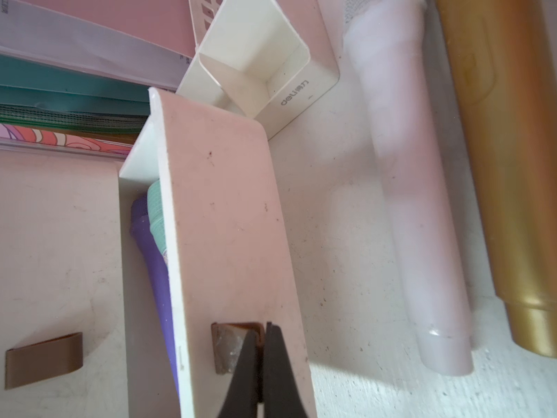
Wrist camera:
How much farther the teal microphone near x=155, y=210 is than the point at x=476, y=59 from the camera: 5 cm.
The distance between the lens and the purple microphone near x=154, y=260 is 19 cm.
The camera's distance to the point at x=532, y=330 comes out to 12 cm.
Checking the point at x=357, y=101 against the white microphone near x=407, y=180, the farther from the camera turns out to be the point at x=357, y=101.
